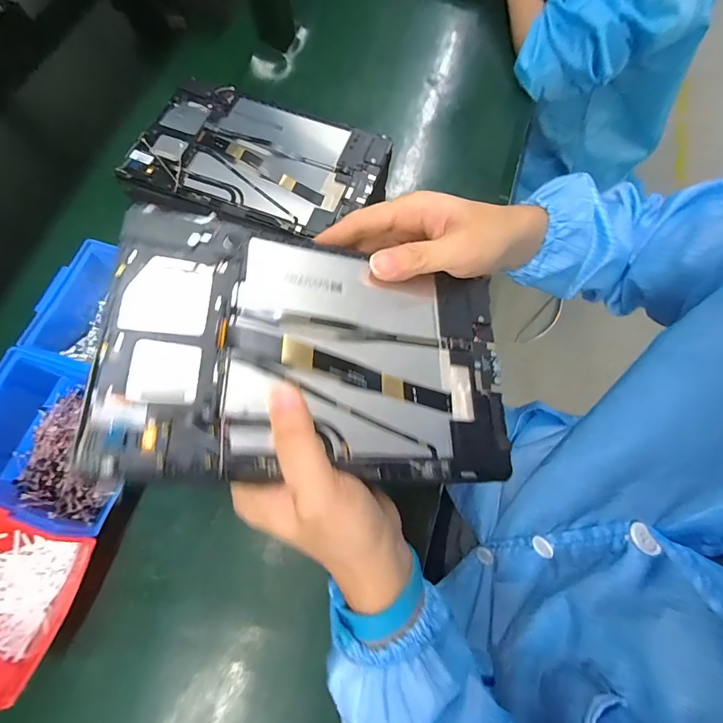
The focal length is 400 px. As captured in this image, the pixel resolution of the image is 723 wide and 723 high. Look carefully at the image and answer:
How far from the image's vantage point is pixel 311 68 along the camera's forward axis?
567mm

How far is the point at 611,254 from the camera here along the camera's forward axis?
1.188ft

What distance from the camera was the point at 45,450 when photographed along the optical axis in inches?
13.54

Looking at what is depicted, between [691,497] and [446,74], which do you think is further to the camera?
[446,74]

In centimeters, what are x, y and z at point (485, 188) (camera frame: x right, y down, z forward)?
(16.6, -23.1, 53.3)

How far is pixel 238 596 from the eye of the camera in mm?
360

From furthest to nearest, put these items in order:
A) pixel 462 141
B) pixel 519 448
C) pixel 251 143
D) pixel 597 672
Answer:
pixel 462 141, pixel 519 448, pixel 251 143, pixel 597 672

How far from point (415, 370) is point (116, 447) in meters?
0.169

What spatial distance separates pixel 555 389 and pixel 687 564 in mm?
1129

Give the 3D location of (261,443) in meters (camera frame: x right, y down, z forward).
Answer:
(-0.053, 0.043, 0.211)

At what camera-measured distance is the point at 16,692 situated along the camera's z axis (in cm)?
29.0

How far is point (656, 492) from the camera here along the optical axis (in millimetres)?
259

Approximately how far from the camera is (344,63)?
580 millimetres

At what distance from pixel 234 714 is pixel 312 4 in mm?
858

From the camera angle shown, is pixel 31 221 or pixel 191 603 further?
pixel 31 221

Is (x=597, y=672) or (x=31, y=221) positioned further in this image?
(x=31, y=221)

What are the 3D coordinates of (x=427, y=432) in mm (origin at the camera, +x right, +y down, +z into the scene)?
(41, 44, 246)

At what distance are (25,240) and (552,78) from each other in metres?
0.791

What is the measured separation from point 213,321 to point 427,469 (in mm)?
150

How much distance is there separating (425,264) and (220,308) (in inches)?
5.23

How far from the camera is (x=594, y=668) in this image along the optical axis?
26.7cm

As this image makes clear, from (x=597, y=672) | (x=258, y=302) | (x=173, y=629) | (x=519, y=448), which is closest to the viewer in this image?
(x=258, y=302)

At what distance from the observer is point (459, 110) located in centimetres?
56.0
